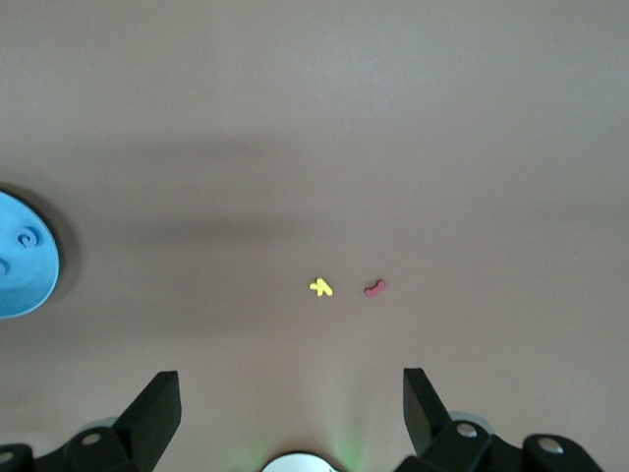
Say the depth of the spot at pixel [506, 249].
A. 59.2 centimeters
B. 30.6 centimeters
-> A
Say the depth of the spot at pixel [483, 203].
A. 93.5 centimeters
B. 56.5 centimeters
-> B
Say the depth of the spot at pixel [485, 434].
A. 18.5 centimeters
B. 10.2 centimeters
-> B
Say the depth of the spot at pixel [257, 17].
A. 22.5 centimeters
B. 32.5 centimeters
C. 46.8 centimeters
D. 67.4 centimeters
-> C
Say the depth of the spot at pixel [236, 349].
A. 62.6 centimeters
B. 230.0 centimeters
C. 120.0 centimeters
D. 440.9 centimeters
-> A
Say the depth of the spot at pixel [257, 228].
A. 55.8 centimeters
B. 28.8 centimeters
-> A
